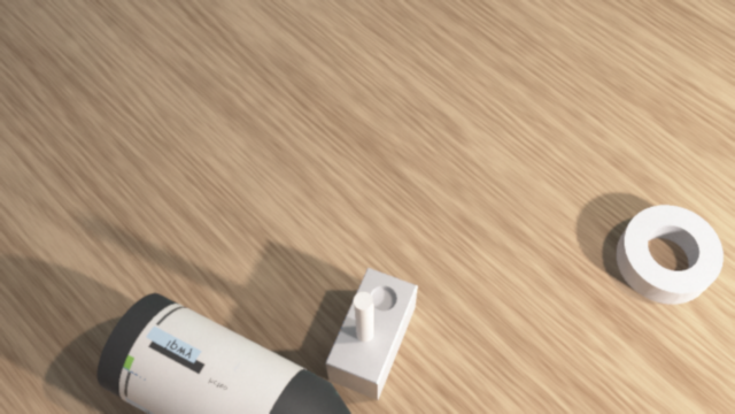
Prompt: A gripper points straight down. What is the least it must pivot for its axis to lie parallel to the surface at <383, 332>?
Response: 90°.

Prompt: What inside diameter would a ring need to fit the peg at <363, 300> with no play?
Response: 0.01 m.

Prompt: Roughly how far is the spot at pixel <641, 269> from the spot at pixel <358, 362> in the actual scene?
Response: 0.19 m.

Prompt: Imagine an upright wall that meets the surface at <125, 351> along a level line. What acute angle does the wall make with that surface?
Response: 70°.

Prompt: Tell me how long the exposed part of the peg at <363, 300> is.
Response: 0.05 m.

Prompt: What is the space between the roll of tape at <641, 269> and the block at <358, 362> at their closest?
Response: 0.13 m.

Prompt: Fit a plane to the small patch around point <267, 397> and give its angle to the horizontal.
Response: 5°.

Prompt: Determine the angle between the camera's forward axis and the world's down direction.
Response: 28°.

